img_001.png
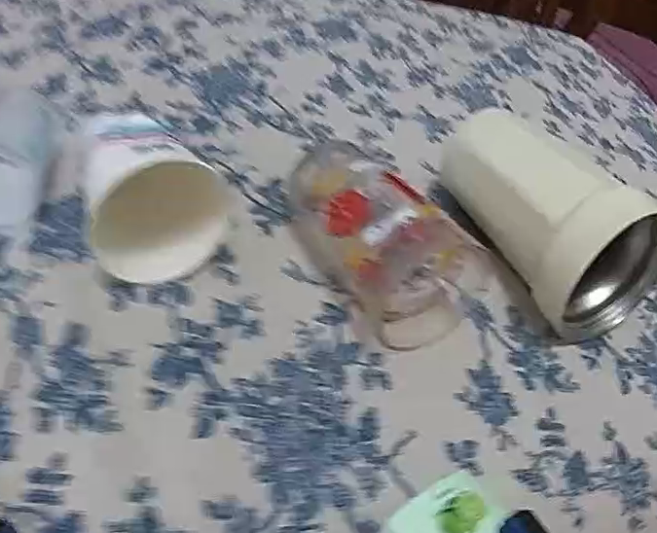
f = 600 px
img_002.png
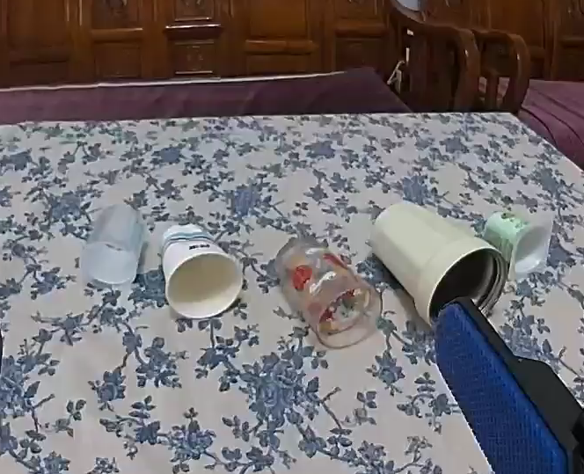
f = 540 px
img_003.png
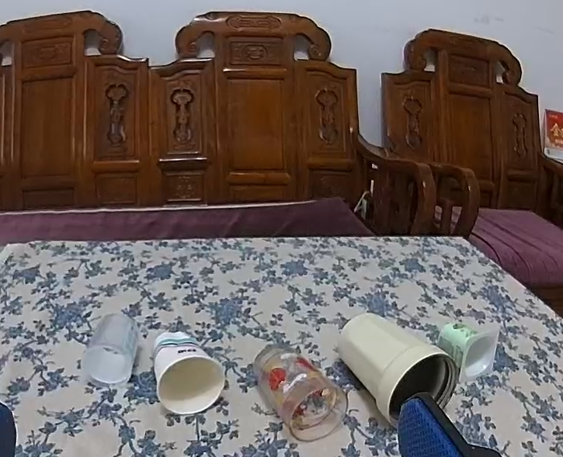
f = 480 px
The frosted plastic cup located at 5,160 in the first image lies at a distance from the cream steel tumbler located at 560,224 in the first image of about 294 mm.
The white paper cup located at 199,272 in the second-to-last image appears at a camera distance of 487 mm.
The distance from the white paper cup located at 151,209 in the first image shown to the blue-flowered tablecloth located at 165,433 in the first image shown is 106 mm.
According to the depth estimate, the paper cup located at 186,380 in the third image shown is 465 mm from the camera.
